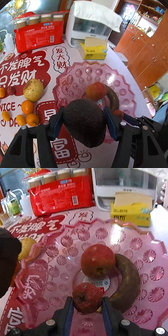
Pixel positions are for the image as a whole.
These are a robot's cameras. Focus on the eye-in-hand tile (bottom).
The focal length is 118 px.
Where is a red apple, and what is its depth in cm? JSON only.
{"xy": [97, 261], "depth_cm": 19.9}
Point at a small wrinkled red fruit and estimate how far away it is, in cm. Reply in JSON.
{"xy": [86, 297], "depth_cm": 10.9}
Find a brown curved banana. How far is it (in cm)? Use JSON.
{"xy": [127, 279], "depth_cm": 18.3}
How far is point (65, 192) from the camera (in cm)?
42.4
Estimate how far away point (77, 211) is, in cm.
47.8
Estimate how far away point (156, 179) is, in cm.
28.6
